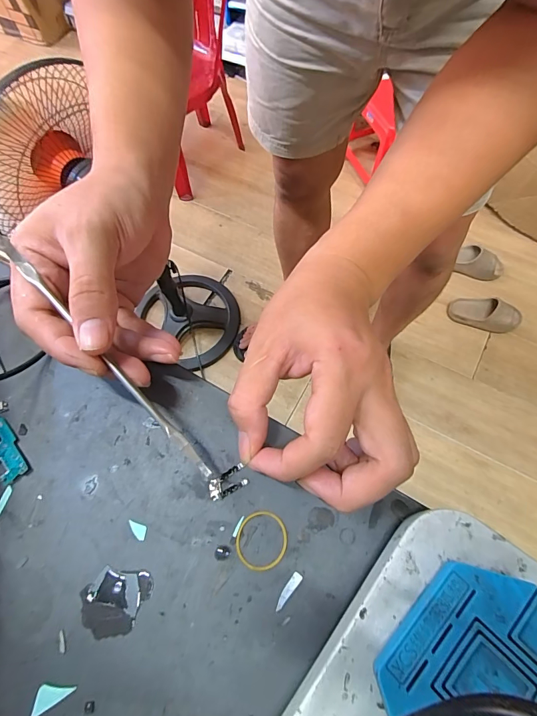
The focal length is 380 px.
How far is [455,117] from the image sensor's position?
9.68 inches

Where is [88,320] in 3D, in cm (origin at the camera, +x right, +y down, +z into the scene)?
(-9.3, -1.9, 19.5)

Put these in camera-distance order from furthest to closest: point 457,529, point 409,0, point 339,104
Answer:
1. point 339,104
2. point 409,0
3. point 457,529

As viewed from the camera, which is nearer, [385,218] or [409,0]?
[385,218]

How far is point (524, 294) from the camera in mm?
1133

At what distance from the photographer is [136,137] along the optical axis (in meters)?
0.258

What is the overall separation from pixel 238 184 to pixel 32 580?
4.356 ft

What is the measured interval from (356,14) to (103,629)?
0.596 metres

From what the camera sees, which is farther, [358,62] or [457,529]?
[358,62]

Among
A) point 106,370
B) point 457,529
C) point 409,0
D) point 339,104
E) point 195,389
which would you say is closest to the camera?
point 457,529

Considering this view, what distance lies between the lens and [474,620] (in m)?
0.157

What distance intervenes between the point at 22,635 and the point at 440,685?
198 mm

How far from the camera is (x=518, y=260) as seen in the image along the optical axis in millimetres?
1175

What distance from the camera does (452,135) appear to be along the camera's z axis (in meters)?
0.245

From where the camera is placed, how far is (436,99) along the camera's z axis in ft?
0.847

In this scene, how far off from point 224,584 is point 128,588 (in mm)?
50

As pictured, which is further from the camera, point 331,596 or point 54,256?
point 54,256

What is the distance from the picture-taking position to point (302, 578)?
196 mm

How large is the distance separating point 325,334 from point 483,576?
12.8cm

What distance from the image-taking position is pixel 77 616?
0.194 m

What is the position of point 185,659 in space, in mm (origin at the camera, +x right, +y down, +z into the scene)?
(-41, 148, 184)

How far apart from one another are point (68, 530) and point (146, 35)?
13.64 inches

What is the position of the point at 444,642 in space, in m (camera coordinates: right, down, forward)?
(0.072, 0.117, 0.154)
